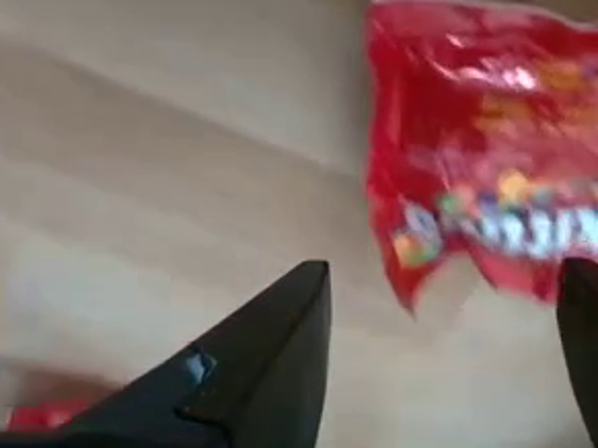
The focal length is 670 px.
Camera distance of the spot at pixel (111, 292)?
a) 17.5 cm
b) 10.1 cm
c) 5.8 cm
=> a
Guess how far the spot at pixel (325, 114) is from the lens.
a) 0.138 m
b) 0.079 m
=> a
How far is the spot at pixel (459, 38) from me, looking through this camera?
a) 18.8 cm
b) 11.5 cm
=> b
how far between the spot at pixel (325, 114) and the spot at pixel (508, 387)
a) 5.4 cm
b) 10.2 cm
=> b
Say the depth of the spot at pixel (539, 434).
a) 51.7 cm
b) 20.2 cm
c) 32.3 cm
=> b
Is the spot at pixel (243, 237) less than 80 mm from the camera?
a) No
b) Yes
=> a
